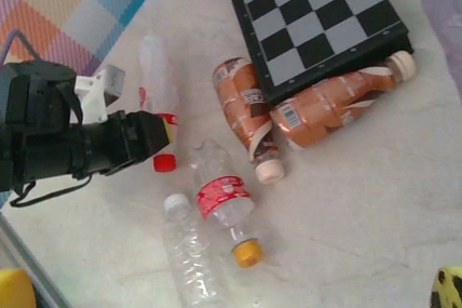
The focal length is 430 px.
[request] Suppose the orange-brown-labelled bottle near (331, 104) is rotated so it points at the whitish plastic bottle near (159, 95). Does it then point left or right in the camera's view?
[reply] left
[request] Would the orange-brown-labelled bottle near (331, 104) mostly fit inside a crop of the image's left half?
[reply] no
[request] Would shoving the checkerboard near (317, 19) leftward bring it closer to the middle of the picture?
[reply] yes
